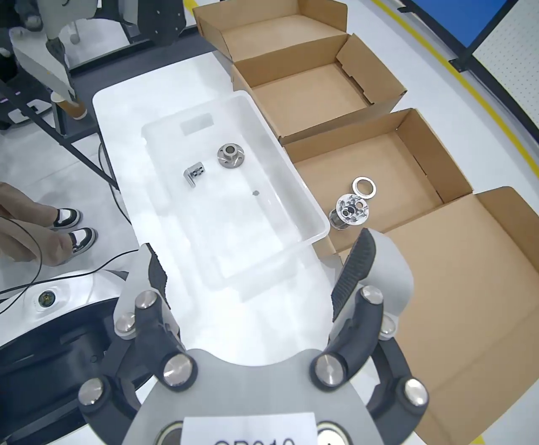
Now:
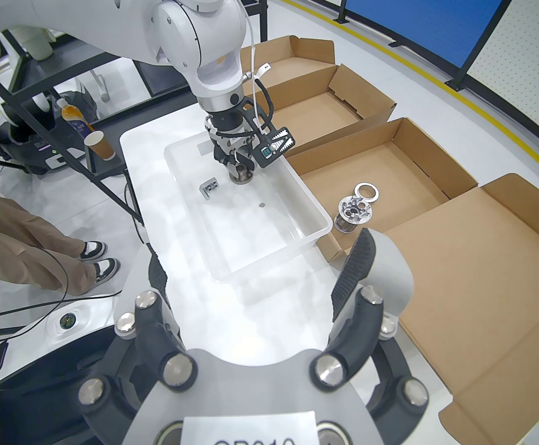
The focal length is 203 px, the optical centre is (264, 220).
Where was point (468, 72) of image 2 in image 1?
[474, 54]
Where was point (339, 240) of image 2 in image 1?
[332, 237]
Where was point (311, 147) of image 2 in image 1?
[311, 135]
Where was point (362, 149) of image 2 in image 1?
[364, 138]
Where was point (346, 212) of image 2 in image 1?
[343, 211]
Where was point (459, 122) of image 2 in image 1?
[456, 106]
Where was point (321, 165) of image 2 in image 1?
[320, 152]
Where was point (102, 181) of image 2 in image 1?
[73, 144]
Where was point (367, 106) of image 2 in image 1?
[375, 88]
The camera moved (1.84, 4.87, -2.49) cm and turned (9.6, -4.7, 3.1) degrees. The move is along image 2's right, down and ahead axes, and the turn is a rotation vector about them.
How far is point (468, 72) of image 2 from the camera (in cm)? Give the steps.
Match in image 1: (474, 54)
Lens distortion: too large to triangulate
Estimated depth ≈ 146.2 cm
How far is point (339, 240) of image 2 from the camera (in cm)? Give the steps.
Match in image 1: (332, 237)
Lens distortion: small
With the camera's turn undone = (332, 237) rotated by (-9.6, 4.7, -3.1) degrees = (355, 269)
Parallax in y = 269 − 240 = 29 px
Pixels from centre = 269 − 220 = 49 px
Depth = (focal length × move down − pixels from centre × move ahead) / parallax = (203 × 4.87 − 49 × (-2.49)) / 29 = (988.61 − (-122.01)) / 29 = 1110.62 / 29 = 38.3 cm
